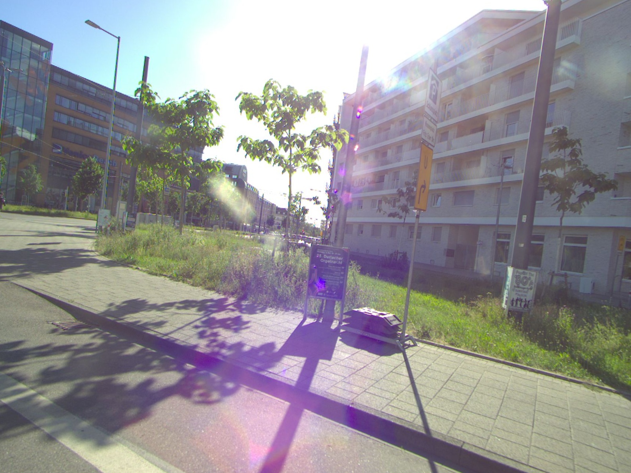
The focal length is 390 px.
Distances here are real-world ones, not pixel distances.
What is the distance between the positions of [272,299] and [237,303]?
675 mm

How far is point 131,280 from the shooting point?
329 inches

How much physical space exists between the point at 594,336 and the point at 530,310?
1359mm

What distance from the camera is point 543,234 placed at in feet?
86.9

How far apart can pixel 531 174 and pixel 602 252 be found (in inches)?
740

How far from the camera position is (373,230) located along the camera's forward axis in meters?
47.5

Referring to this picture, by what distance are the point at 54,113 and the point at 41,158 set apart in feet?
29.6

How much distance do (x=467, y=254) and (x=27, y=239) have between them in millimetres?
30718

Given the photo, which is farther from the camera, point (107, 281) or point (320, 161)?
point (320, 161)

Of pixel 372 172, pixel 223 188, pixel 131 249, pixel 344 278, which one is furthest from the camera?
pixel 372 172

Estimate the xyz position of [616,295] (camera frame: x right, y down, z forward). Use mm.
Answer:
(16980, 3191, 21742)

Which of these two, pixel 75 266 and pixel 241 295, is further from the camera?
pixel 75 266

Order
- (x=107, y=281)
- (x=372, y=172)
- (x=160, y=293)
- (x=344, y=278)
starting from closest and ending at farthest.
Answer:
(x=344, y=278), (x=160, y=293), (x=107, y=281), (x=372, y=172)

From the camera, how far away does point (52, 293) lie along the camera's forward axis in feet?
22.1

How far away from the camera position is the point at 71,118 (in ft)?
263

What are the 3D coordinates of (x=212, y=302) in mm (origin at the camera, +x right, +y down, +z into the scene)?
(-1918, 1175, 7241)

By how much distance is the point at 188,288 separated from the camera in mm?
8167

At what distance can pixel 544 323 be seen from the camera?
754 cm

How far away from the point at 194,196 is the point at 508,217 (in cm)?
5134

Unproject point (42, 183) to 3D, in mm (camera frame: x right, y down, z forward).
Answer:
(-53103, -9910, 76448)

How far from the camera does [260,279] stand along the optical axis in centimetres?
828

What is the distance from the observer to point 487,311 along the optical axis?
886cm

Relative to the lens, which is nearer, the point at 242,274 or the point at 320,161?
the point at 242,274
